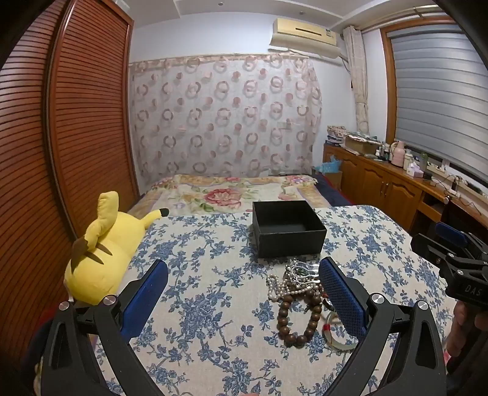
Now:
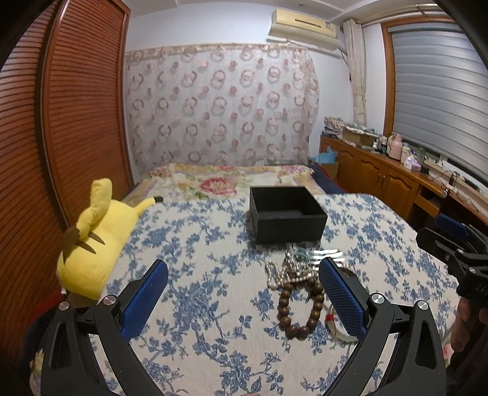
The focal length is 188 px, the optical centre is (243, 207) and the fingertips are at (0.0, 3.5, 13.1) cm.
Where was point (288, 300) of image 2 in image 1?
[287, 311]
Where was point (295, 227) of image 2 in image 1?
[295, 241]
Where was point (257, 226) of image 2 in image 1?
[259, 240]
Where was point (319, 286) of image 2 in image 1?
[317, 298]
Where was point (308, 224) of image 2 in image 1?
[308, 238]
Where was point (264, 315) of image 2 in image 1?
[265, 325]
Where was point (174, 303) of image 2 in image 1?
[180, 313]
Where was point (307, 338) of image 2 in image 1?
[304, 346]
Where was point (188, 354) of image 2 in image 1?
[194, 360]
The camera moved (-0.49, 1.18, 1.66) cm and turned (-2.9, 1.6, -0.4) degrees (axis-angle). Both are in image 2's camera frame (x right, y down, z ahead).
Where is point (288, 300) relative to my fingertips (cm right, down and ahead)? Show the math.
Same point in image 1: (287, 311)
Lens distortion: too large to triangulate
Estimated depth ≈ 22.2 cm
Right of the camera ≈ 5.9 cm
Down from the camera ≈ 12.3 cm
From the fingertips = (right, down, depth) - fingertips = (5.9, 12.3, 22.2) - (0.0, 3.5, 13.1) = (5.9, 8.8, 9.1) cm
Would the fingertips close on that exact spot? no
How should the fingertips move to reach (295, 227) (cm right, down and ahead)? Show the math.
Same point in image 1: (295, 241)
Lens distortion: small
With the camera's turn undone = (295, 241) rotated by (2.9, -1.6, 0.4) degrees = (289, 231)
Disparity in x = 289 - 295 = -6 px, too small to triangulate
Estimated depth ≈ 31.2 cm
Right of the camera ≈ 8.7 cm
Down from the camera ≈ 3.5 cm
From the fingertips = (right, down, depth) - fingertips = (8.7, 3.5, 31.2) - (0.0, 3.5, 13.1) = (8.7, 0.0, 18.1) cm
Would the fingertips close on that exact spot? no
